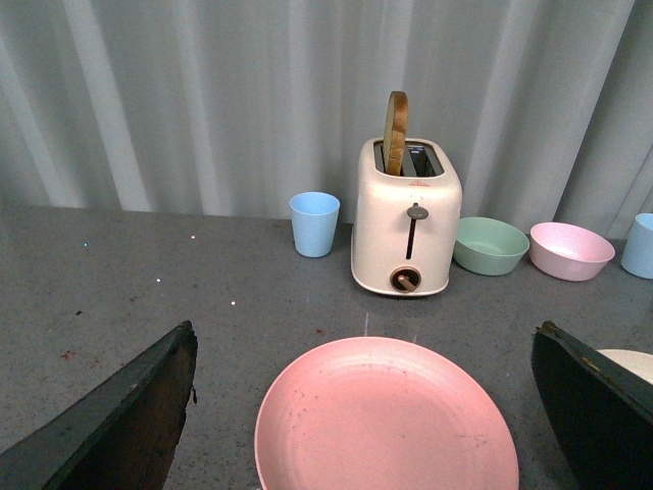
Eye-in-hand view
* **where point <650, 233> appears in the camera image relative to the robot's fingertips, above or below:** Above
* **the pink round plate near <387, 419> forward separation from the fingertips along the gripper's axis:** 0.18 metres
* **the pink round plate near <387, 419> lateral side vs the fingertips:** Right
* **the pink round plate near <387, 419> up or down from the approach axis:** Down
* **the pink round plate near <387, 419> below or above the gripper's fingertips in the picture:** Below
